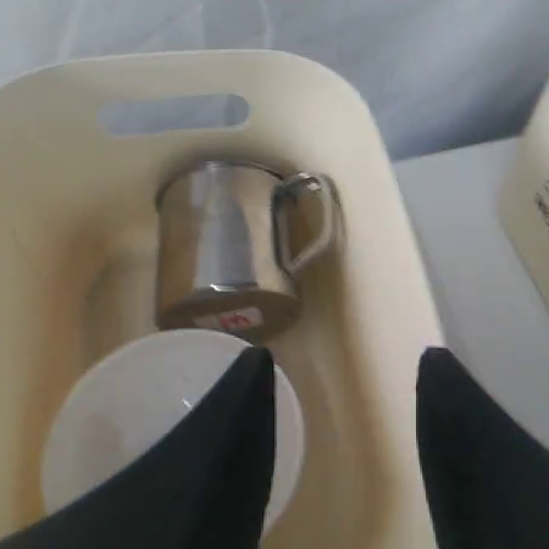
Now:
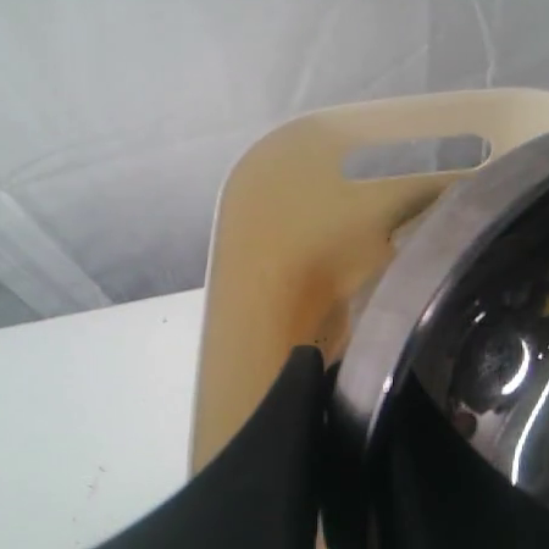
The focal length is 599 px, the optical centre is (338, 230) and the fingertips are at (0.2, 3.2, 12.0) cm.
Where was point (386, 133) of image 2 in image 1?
[145, 87]
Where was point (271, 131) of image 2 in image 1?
[9, 83]
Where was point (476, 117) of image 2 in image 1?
[235, 75]
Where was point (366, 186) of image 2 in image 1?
[131, 141]
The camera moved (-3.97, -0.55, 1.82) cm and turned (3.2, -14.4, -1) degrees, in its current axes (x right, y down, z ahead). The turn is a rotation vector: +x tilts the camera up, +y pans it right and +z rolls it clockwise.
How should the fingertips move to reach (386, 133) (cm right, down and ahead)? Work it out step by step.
In image 1: (145, 87)
Lens distortion: small
Without the rotation = (145, 87) rotated by (-3.2, 14.4, 1) degrees = (305, 126)
Parallax in x = 305 − 386 = -81 px
Pixels from centre = 305 − 338 = -33 px
Depth = (focal length × move right − pixels from centre × move ahead) / parallax = (599 × (-3.97) − (-33) × 1.82) / (-81) = (-2378.03 − (-60.06)) / (-81) = -2317.97 / (-81) = 28.6 cm
Right of the camera = (x − centre x) × depth / focal length = (386 − 338) × 28.6 / 599 = 2.3 cm
Down from the camera = (y − centre y) × depth / focal length = (133 − 230) × 28.6 / 599 = -4.6 cm
From the fingertips = (right, down, depth) − fingertips = (2.3, -4.6, 28.6) − (0.2, 3.2, 12.0) = (2.1, -7.8, 16.6) cm
Between the fingers? no
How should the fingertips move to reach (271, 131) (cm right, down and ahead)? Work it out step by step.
In image 1: (9, 83)
Lens distortion: small
Without the rotation = (9, 83) rotated by (-3.2, 14.4, 1) degrees = (189, 126)
Parallax in x = 189 − 271 = -82 px
Pixels from centre = 189 − 338 = -149 px
Depth = (focal length × move right − pixels from centre × move ahead) / parallax = (599 × (-3.97) − (-149) × 1.82) / (-82) = (-2378.03 − (-271.18)) / (-82) = -2106.85 / (-82) = 25.7 cm
Right of the camera = (x − centre x) × depth / focal length = (271 − 338) × 25.7 / 599 = -2.9 cm
Down from the camera = (y − centre y) × depth / focal length = (131 − 230) × 25.7 / 599 = -4.2 cm
From the fingertips = (right, down, depth) − fingertips = (-2.9, -4.2, 25.7) − (0.2, 3.2, 12.0) = (-3.1, -7.4, 13.7) cm
Between the fingers? no
